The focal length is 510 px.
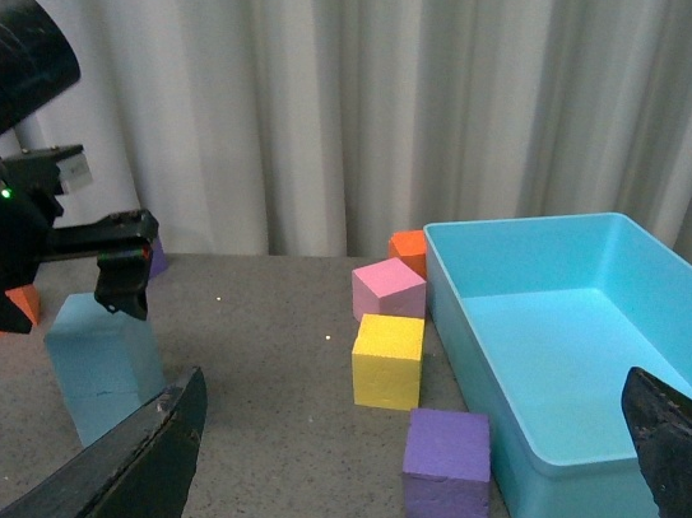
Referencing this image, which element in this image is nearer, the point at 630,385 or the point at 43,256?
the point at 630,385

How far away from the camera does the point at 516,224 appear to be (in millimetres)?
573

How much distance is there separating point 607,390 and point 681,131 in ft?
1.159

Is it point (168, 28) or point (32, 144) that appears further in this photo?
point (32, 144)

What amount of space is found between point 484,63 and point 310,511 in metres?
0.538

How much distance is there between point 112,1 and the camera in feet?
1.921

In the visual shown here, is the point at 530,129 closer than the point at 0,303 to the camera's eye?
No

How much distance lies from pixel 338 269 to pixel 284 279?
7.3cm

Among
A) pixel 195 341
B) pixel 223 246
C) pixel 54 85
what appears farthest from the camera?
pixel 223 246

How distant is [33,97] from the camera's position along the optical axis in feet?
0.790

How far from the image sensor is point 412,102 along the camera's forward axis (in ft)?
2.031

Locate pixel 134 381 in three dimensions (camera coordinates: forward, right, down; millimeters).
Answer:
(395, -164, 95)

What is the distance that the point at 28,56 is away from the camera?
0.231m

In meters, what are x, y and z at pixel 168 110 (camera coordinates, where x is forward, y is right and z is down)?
(0.630, -0.217, -0.183)

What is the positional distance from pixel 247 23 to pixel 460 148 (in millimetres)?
313

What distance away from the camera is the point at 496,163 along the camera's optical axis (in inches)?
25.69

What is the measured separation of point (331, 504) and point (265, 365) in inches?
6.76

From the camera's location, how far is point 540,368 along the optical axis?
0.494 meters

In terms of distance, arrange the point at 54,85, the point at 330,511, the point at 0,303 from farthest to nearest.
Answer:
the point at 330,511
the point at 0,303
the point at 54,85

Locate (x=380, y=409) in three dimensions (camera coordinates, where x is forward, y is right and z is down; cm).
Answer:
(45.7, 3.1, 13.7)

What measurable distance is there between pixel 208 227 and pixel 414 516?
18.98 inches

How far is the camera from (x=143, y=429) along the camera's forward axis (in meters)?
0.079

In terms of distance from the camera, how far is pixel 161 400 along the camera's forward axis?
87 mm
